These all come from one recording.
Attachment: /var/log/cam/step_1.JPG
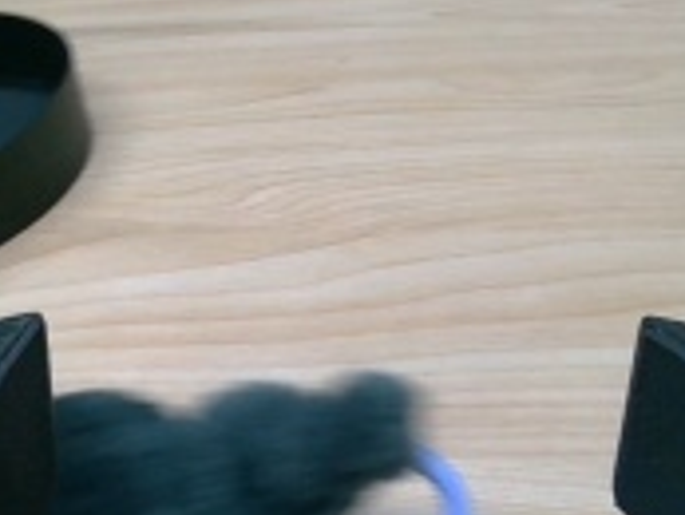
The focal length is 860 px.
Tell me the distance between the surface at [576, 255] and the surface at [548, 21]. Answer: 156 millimeters
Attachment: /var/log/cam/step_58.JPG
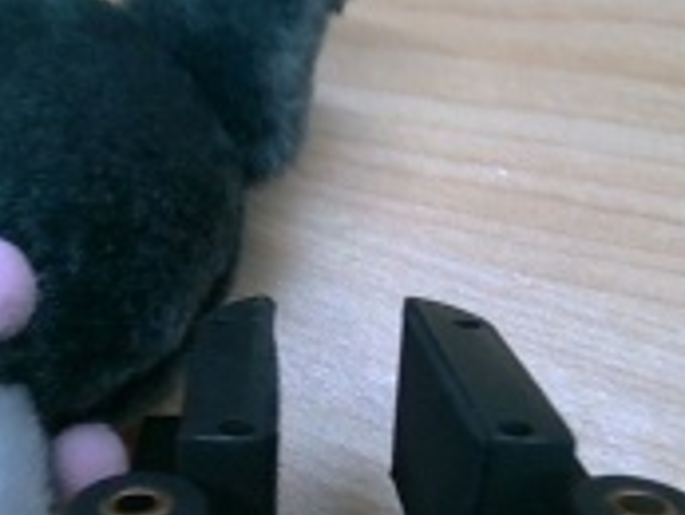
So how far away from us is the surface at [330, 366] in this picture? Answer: 128 millimeters
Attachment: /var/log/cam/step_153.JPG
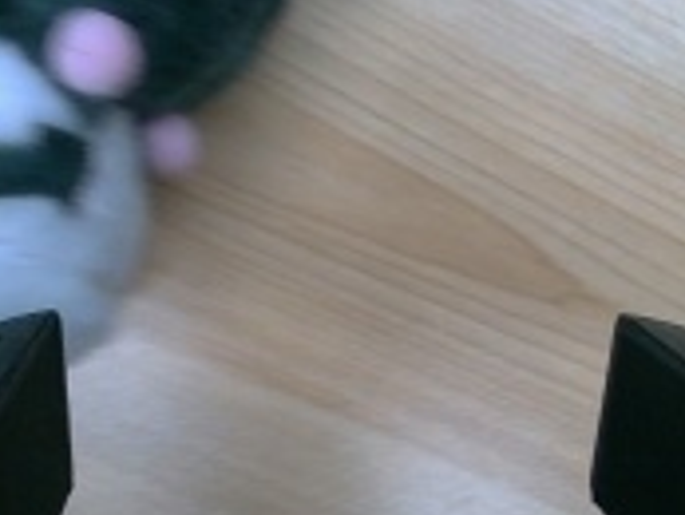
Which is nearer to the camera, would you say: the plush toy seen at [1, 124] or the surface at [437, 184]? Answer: the plush toy seen at [1, 124]
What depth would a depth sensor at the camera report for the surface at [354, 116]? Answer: 157 millimeters
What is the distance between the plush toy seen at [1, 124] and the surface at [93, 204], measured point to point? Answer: 15 millimeters
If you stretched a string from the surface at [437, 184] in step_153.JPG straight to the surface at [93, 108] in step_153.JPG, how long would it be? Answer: 69 millimeters
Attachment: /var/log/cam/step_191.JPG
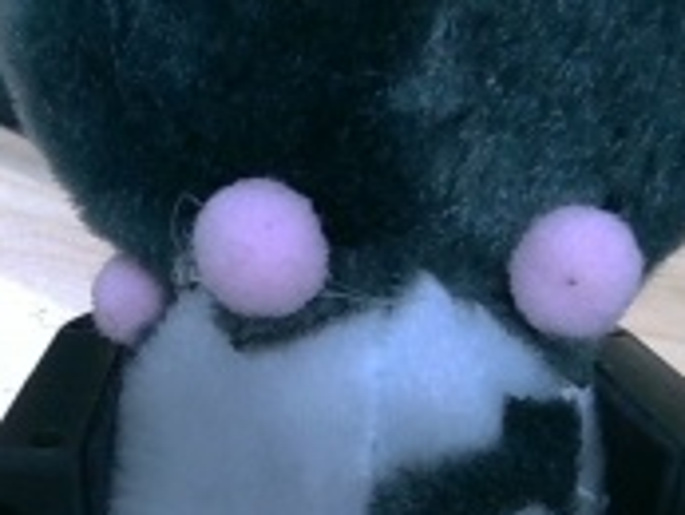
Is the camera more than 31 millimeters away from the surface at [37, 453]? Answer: yes
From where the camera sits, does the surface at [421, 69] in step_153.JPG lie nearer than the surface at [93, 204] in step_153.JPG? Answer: no
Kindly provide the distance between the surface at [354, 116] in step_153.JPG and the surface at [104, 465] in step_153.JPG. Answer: 81 millimeters
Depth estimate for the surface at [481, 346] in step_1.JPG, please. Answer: 223 millimeters
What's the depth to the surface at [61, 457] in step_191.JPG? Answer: 69 millimeters
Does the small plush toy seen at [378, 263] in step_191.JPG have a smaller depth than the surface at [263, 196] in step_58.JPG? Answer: yes
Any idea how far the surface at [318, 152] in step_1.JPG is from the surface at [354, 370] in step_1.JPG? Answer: 109 millimeters
